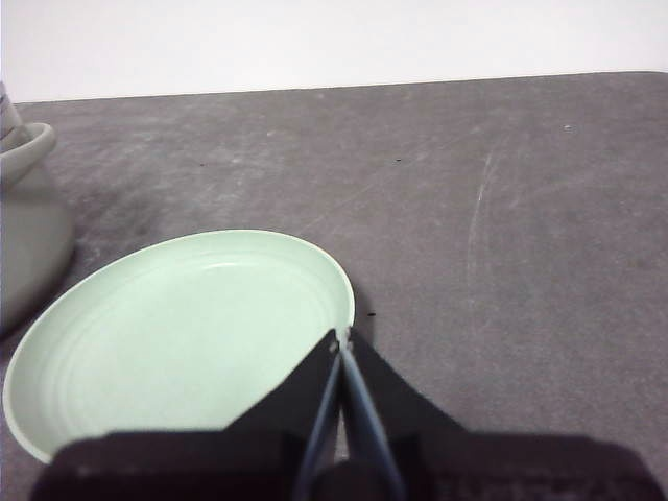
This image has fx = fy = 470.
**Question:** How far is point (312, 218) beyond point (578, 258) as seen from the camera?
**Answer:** 83 mm

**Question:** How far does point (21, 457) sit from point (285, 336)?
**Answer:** 151 mm

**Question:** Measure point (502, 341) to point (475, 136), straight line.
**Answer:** 322 mm

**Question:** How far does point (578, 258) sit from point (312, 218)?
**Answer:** 215 mm

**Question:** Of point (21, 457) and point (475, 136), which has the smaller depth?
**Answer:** Point (21, 457)

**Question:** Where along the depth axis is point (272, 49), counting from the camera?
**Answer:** 746 mm

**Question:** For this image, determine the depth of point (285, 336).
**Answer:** 294 mm

